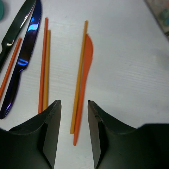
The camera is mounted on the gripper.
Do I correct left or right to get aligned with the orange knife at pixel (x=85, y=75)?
I'd say right.

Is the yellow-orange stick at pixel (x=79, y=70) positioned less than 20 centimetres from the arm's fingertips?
yes

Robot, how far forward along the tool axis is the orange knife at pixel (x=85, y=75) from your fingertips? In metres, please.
Around 0.078 metres forward.

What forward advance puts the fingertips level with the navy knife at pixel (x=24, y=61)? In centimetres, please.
9.7 centimetres in the pointing direction.

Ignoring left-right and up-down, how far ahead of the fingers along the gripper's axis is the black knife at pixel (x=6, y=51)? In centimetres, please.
11.0 centimetres forward.

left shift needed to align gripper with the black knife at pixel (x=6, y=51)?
yes

